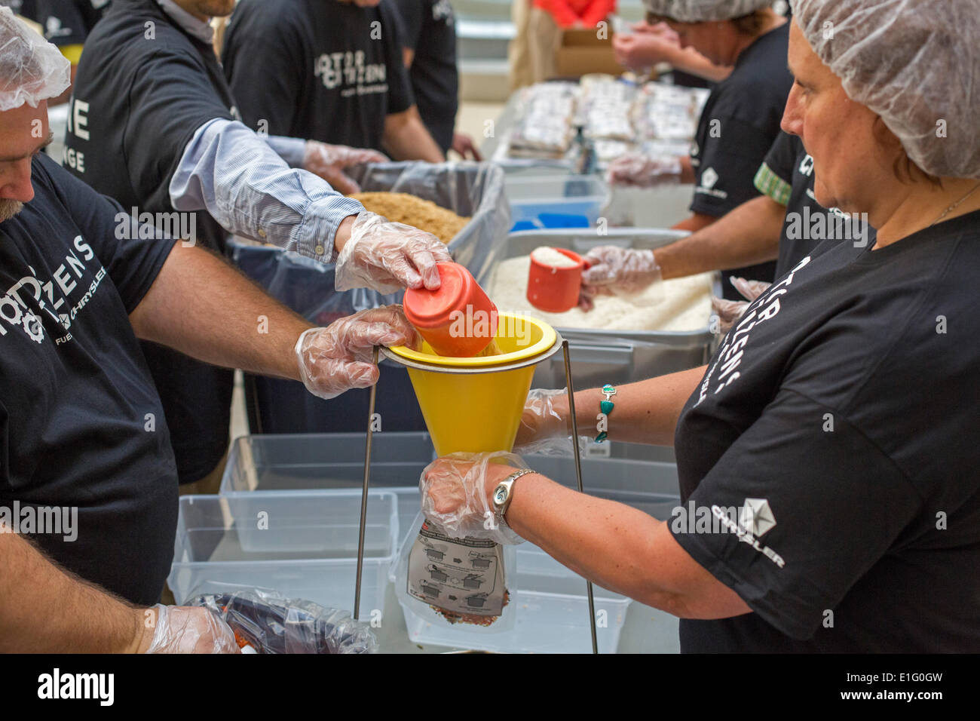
Between the bin of grain at <613, 319> and the metal rod stand at <579, 470>, the more distant from the lens is the bin of grain.
Edge to edge, the metal funnel stand at <477, 371> spans 1 ft.
The camera sees the metal funnel stand at <477, 371> at a depth of 5 ft.
